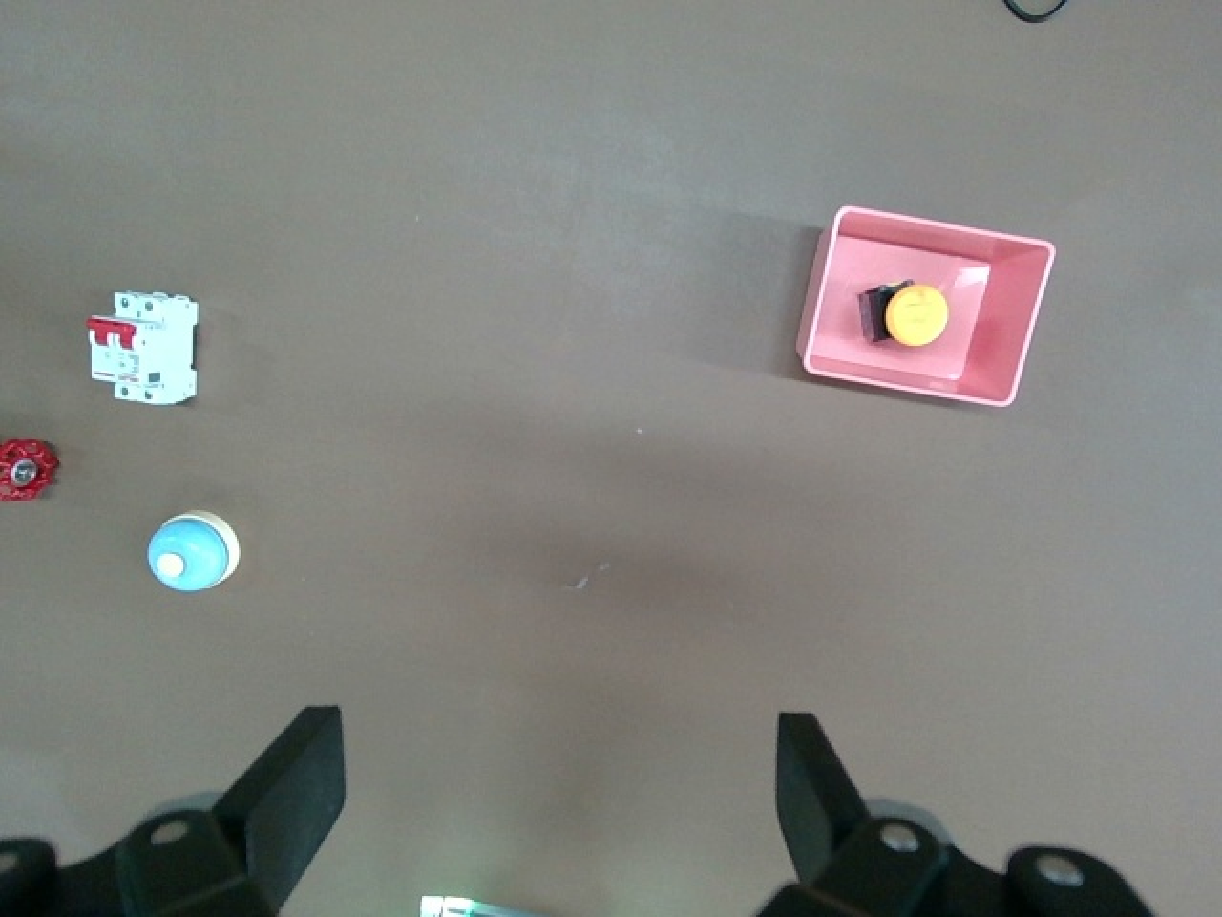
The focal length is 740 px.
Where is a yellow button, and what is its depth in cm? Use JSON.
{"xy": [919, 314], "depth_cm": 46.8}
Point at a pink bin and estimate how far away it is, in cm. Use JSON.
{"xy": [990, 276], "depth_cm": 53.6}
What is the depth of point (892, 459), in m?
0.570
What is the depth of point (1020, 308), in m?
0.492
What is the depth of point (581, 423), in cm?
57.2
